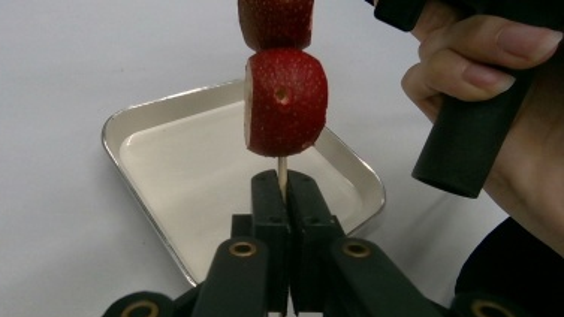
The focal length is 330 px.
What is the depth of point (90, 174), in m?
0.200
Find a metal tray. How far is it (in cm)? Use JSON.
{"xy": [172, 138], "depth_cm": 23.0}
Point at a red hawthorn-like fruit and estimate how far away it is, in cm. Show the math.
Position in the image: (284, 78)
Endpoints: (285, 48), (285, 154)
Span in pixels = 154 − 48 = 106 px
True span ≈ 2.8 cm
Depth = focal length × true span / span in pixels = 330 × 2.8 / 106 = 8.7 cm
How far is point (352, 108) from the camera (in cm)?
31.0
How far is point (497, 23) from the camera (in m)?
0.105
